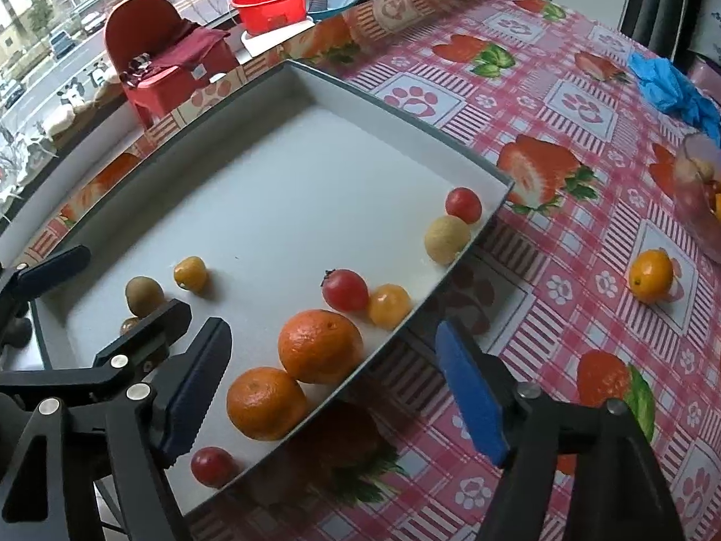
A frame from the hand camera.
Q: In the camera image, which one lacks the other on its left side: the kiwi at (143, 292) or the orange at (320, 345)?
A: The kiwi.
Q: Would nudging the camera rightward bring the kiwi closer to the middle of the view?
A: No.
